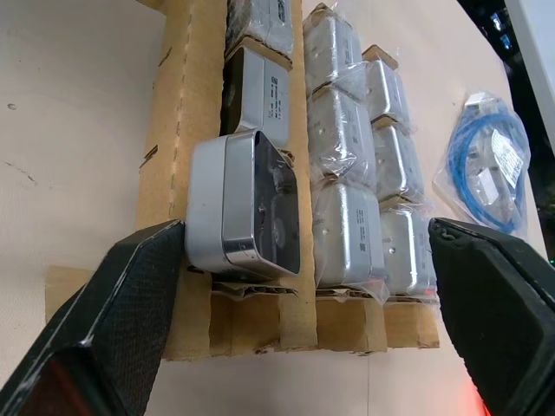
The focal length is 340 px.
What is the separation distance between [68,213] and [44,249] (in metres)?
0.014

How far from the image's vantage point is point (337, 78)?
15.6 cm

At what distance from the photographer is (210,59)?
0.127 meters

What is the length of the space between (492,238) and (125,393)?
79 millimetres

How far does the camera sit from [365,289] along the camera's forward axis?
126mm

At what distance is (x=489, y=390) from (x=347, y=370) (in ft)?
0.370

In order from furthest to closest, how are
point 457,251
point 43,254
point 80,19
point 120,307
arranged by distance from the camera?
point 80,19 → point 43,254 → point 457,251 → point 120,307

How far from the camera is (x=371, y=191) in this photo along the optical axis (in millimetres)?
146

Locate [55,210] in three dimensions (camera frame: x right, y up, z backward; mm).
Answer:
(-74, -1, -115)

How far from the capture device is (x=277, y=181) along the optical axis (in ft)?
0.345

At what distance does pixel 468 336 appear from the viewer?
0.252 feet

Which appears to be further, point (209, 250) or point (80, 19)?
point (80, 19)

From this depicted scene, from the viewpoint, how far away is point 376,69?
0.191 meters

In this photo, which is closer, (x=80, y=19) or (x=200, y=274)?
(x=200, y=274)

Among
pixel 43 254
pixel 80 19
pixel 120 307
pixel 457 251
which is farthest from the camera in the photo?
pixel 80 19

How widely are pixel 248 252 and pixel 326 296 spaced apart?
0.051 m

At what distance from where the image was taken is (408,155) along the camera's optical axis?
17.7 cm

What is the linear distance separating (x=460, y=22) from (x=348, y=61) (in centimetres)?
44.6

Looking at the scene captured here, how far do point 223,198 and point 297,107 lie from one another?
2.73 inches

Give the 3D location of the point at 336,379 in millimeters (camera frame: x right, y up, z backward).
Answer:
(31, -84, -166)

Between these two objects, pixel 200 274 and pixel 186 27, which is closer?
pixel 200 274

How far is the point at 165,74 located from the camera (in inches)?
5.34

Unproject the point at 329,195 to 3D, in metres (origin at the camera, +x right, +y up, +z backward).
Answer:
(0.022, 0.005, -0.135)
